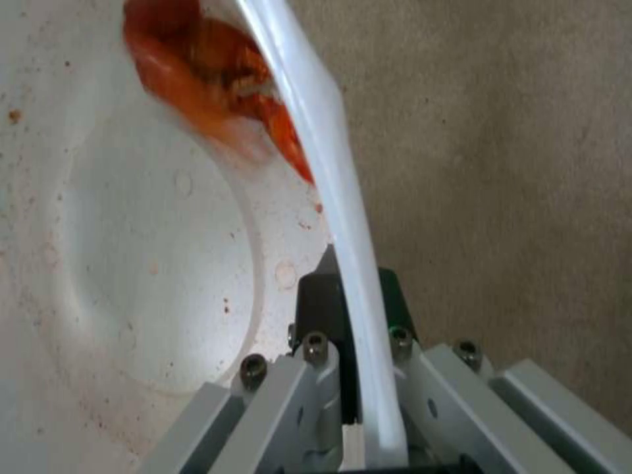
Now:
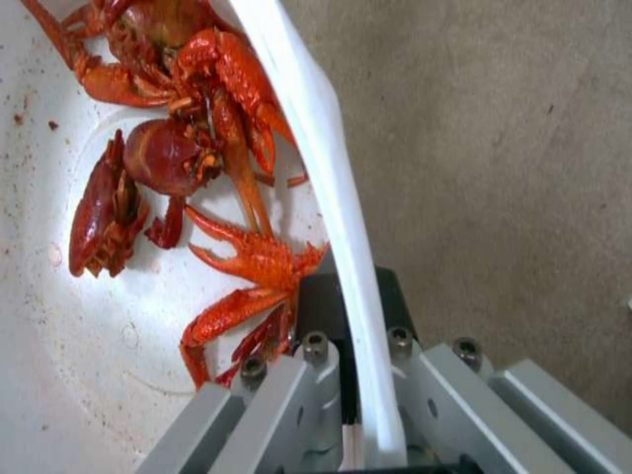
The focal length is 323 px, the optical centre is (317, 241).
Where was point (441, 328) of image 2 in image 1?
[536, 348]
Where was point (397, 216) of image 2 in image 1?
[472, 238]
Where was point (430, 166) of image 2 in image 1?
[504, 180]
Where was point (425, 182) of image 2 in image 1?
[501, 197]
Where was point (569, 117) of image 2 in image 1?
out of view
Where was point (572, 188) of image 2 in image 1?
out of view
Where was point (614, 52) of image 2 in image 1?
out of view
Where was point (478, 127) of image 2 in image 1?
[556, 128]
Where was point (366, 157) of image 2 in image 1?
[430, 184]
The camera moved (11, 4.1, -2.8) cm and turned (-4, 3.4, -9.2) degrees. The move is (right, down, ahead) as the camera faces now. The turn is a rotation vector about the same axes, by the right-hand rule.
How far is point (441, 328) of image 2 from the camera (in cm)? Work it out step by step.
Match in image 1: (536, 348)
Lens distortion: small, but non-square pixels can throw off triangulation
Depth by eye ≈ 76.2 cm
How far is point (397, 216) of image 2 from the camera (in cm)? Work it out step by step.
Match in image 1: (472, 238)
Lens distortion: small
With the camera's turn undone = (472, 238) rotated by (4, -3.4, 9.2) degrees = (449, 239)
Shift in x = 449 − 397 = 52 px
Pixels from centre = 449 − 317 = 132 px
Depth = (focal length × move right − pixels from centre × move ahead) / shift = (323 × 11 − 132 × (-2.8)) / 52 = (3553 − (-369.6)) / 52 = 3922.6 / 52 = 75.4 cm
